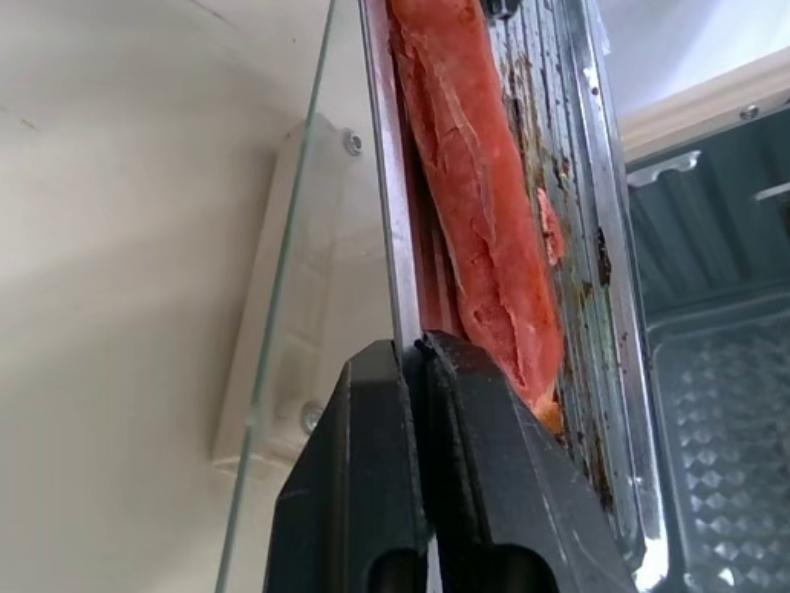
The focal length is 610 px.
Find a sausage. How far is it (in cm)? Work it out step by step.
Pixel: (440, 39)
Opposite edges: (432, 194), (522, 170)
Span in the image = √((522 − 432)² + (194 − 170)²) = 93 px
Physical span ≈ 1.7 cm
Depth = focal length × physical span / span in the image = 610 × 1.7 / 93 = 11.2 cm
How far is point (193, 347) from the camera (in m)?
0.20
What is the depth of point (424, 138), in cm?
10.7
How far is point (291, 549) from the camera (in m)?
0.06
